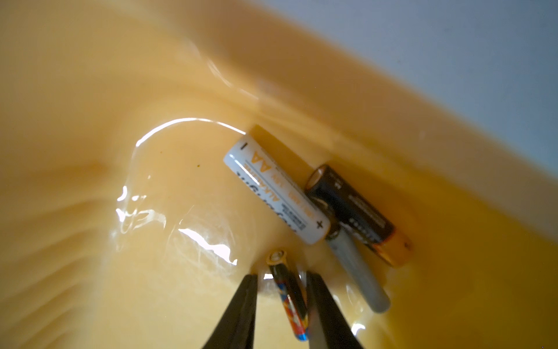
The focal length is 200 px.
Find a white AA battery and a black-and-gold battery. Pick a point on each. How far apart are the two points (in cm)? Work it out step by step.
White AA battery: pixel (276, 188), depth ≈ 7.3 cm
Black-and-gold battery: pixel (356, 214), depth ≈ 7.4 cm
Offset across the image ≈ 3.2 cm
Depth offset = 7.4 − 7.3 = 0.1 cm
Straight-line distance = √(offset across the image² + depth offset²) = √(3.2² + 0.1²) = 3.2 cm
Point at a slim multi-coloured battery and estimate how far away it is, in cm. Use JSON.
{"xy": [289, 297], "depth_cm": 8.0}
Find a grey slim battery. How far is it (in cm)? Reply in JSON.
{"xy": [358, 272], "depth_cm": 8.3}
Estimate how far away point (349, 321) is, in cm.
9.9
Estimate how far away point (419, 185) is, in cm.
8.4
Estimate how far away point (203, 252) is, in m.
0.093
